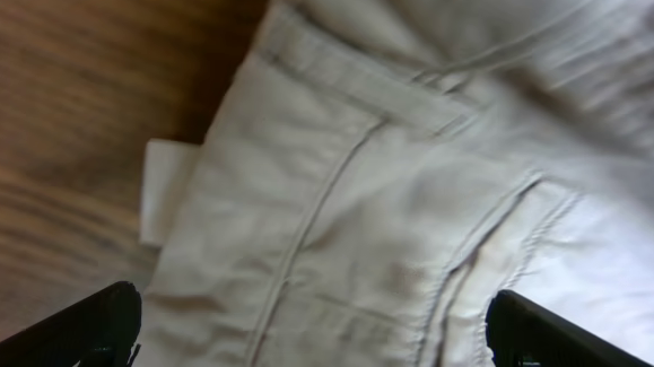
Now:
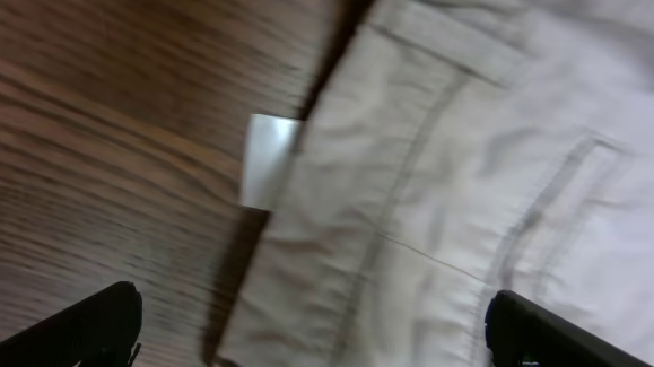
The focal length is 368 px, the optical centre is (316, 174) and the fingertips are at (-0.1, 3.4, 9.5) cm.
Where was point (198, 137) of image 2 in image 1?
[106, 195]
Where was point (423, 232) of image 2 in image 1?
[340, 279]
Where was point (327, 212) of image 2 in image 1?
[221, 263]
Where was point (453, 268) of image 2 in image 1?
[379, 317]
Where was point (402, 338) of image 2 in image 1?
out of view
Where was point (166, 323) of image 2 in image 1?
out of view
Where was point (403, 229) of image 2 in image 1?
[316, 278]
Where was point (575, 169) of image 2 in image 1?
[518, 206]
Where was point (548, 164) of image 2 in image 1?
[487, 200]
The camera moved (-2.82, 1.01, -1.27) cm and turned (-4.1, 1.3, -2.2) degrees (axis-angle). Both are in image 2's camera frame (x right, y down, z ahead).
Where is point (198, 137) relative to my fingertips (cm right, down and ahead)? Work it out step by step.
Same point in image 1: (106, 195)
Lens distortion: small
Without the rotation = (106, 195) rotated by (4.1, -1.3, 2.2) degrees = (95, 160)
Disparity in x = 95 - 198 = -103 px
Pixels from centre = 95 - 316 = -221 px
Depth = (focal length * move right - pixels from centre * move ahead) / disparity = (368 * (-2.82) - (-221) * (-1.27)) / (-103) = (-1037.76 - 280.67) / (-103) = -1318.43 / (-103) = 12.8 cm
Right of the camera = (x - centre x) * depth / focal length = (198 - 316) * 12.8 / 368 = -4.1 cm
Down from the camera = (y - centre y) * depth / focal length = (137 - 174) * 12.8 / 368 = -1.3 cm
Offset = (right, down, depth) - fingertips = (-4.1, -1.3, 12.8) - (-0.1, 3.4, 9.5) = (-4.0, -4.7, 3.3) cm
Is that point where the fingertips would close? no
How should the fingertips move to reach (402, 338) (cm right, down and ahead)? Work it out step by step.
Same point in image 1: out of view, so can't triangulate
Depth by eye ≈ 18.2 cm
Right of the camera = (x - centre x) * depth / focal length = (402 - 316) * 18.2 / 368 = 4.3 cm
Down from the camera = (y - centre y) * depth / focal length = (338 - 174) * 18.2 / 368 = 8.1 cm
Offset = (right, down, depth) - fingertips = (4.3, 8.1, 18.2) - (-0.1, 3.4, 9.5) = (4.4, 4.7, 8.7) cm
Is that point where the fingertips would close? no
